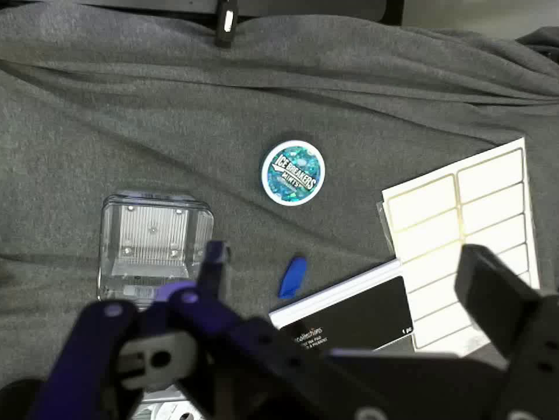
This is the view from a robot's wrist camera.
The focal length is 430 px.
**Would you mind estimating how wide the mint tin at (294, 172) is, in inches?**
It measures about 3.0 in.

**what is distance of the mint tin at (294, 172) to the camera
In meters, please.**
I'd say 0.498 m.

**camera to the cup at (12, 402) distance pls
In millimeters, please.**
Somewhere near 461 mm.

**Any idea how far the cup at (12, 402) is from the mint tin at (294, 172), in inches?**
Somewhere around 15.6 in.

